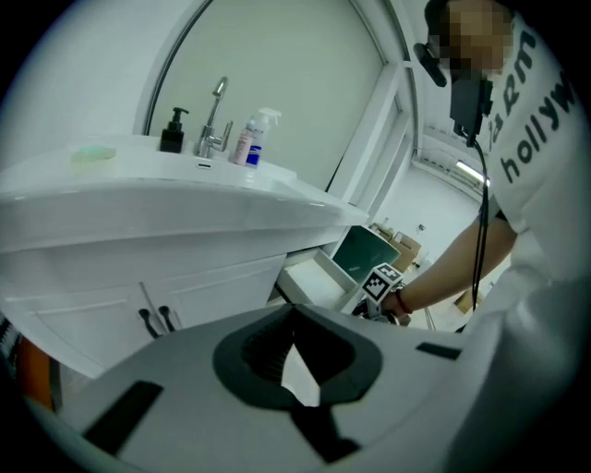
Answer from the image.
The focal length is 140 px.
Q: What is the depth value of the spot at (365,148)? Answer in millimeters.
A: 1167 mm
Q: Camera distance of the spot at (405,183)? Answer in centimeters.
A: 300.5 cm
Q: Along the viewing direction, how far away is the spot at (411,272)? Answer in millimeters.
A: 2558 mm
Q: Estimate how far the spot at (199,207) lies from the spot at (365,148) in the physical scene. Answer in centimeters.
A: 158.6 cm
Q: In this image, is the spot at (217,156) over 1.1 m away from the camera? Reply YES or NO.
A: NO
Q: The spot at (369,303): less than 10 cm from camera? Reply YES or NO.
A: NO
